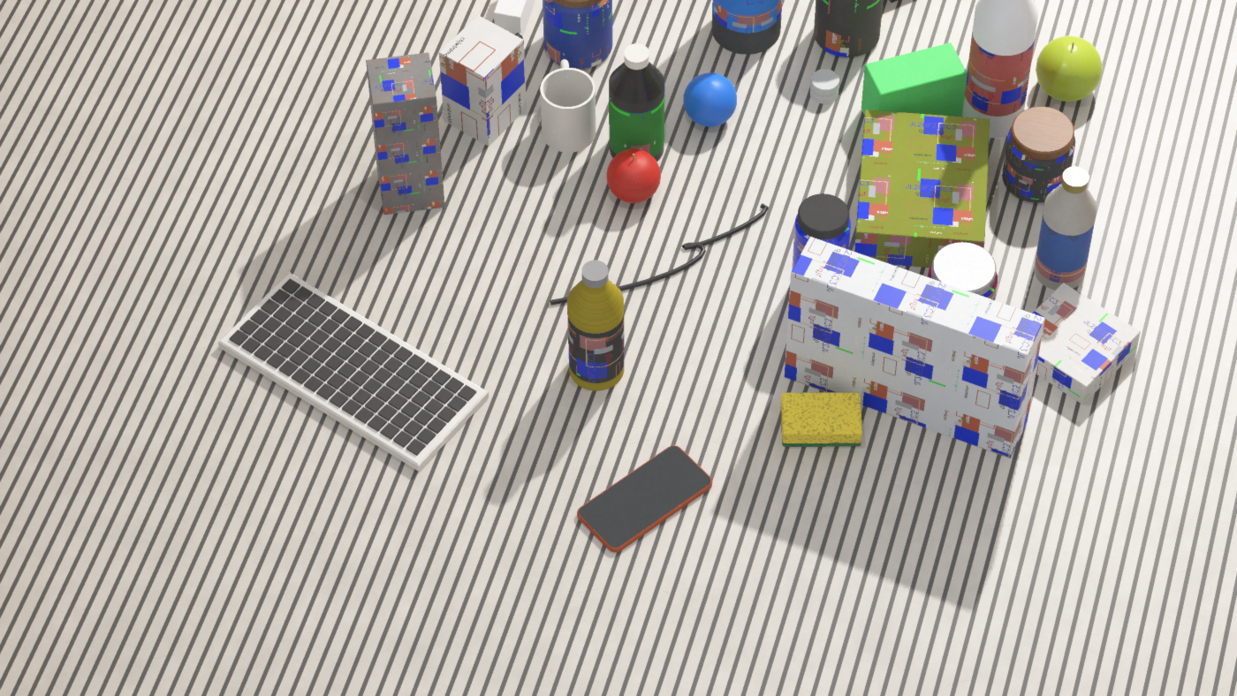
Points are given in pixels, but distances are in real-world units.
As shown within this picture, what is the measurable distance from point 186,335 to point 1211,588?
122.2 cm

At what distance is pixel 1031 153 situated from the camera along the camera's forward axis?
146.30 inches

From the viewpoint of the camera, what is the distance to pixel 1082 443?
3.570m

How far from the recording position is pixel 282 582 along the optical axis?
3.462m

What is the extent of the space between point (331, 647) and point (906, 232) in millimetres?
851

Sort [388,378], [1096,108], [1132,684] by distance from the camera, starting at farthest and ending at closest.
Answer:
[1096,108] > [388,378] > [1132,684]

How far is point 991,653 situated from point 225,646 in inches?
33.05

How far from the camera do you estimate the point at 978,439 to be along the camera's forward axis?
3.556 m

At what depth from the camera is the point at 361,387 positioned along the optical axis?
3.607m

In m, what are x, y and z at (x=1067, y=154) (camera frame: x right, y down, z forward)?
(0.539, -0.233, 3.731)

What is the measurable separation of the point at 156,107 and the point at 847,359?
3.143 feet

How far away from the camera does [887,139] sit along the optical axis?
3.774 metres

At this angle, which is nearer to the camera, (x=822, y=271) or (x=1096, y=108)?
(x=822, y=271)

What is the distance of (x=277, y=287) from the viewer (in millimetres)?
3696

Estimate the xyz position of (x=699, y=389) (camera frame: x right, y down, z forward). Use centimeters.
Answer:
(9.4, 4.9, 361.9)

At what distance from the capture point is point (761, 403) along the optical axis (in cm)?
360.7

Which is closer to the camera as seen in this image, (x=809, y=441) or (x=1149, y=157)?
(x=809, y=441)
